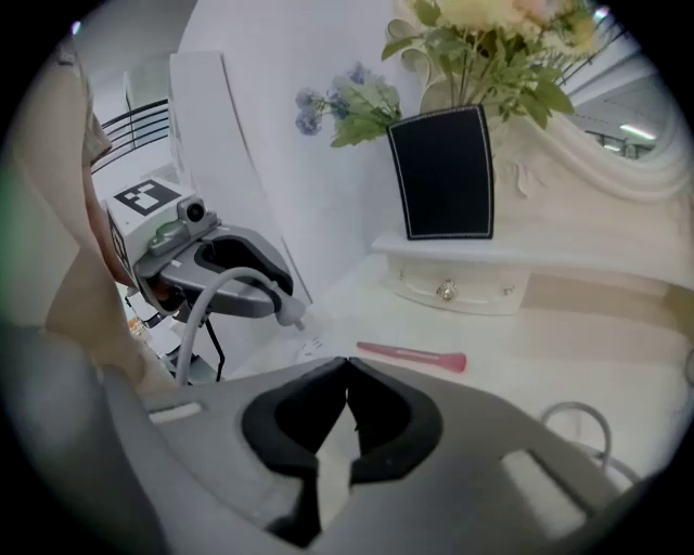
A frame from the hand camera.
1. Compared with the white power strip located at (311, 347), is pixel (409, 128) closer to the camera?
Yes.
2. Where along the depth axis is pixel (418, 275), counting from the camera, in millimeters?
197mm.
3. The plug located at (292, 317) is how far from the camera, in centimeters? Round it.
14cm.
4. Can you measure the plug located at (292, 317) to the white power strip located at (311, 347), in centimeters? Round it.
6cm.
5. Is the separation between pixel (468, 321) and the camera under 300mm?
Yes.
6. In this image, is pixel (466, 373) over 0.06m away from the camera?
Yes.
